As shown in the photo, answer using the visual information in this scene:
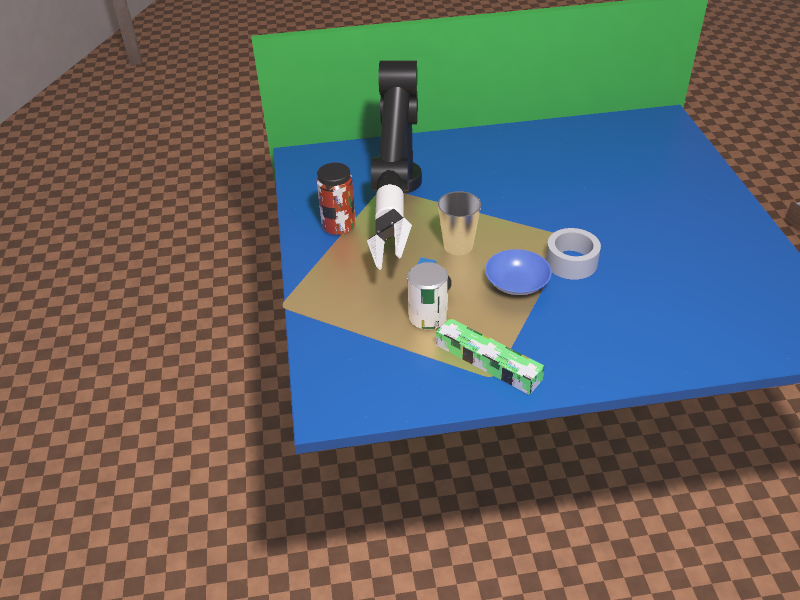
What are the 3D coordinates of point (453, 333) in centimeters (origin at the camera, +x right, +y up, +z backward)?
(9.7, -6.0, -148.2)

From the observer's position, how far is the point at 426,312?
1.509 meters

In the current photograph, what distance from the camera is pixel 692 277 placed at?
1.631m

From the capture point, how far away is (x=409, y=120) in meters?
1.748

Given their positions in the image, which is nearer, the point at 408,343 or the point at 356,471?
the point at 408,343

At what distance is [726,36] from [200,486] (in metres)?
3.323

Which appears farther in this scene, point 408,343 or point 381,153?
point 381,153

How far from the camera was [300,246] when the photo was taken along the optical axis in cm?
174.0

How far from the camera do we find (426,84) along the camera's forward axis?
197.6 cm

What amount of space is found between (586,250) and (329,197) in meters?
0.538

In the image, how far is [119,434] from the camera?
2.316m

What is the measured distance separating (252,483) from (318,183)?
0.907m

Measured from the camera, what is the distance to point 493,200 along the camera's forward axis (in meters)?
1.840

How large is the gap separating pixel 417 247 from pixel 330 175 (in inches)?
9.23

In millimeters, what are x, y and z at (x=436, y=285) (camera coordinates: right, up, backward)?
(65, 26, -1472)

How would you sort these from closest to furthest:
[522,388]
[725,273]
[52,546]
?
[522,388], [725,273], [52,546]

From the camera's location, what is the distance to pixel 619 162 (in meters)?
1.935
